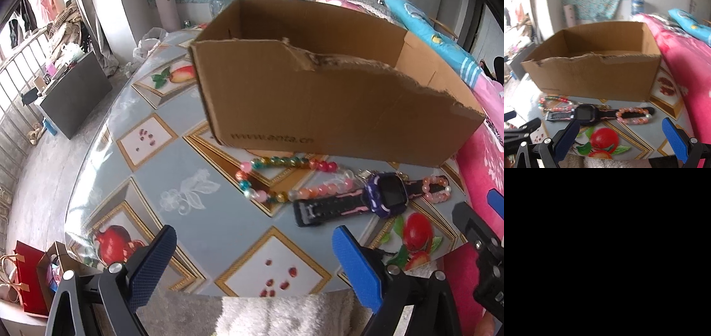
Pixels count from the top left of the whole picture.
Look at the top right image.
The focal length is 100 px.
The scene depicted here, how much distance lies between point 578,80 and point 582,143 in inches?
4.59

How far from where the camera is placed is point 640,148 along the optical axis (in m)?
0.139

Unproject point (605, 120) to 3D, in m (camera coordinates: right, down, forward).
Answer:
(-0.005, 0.070, 0.186)

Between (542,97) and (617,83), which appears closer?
(617,83)

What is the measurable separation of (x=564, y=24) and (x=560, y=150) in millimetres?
2306

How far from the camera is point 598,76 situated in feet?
0.555

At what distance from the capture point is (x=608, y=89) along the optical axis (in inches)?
7.56

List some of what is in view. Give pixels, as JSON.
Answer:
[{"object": "small pink bead bracelet", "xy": [632, 116]}]

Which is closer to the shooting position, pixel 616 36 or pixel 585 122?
pixel 585 122

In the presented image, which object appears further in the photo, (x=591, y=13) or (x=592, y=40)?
(x=591, y=13)

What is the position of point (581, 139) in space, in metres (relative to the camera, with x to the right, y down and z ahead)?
(-0.052, 0.102, 0.163)

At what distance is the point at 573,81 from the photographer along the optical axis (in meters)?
0.193

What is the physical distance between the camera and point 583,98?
0.757 ft

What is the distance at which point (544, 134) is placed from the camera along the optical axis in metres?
0.174

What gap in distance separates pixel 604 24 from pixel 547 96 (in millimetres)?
279

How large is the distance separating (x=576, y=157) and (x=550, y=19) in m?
1.985

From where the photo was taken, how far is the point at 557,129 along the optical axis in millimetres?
181

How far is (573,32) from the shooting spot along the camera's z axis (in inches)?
12.49
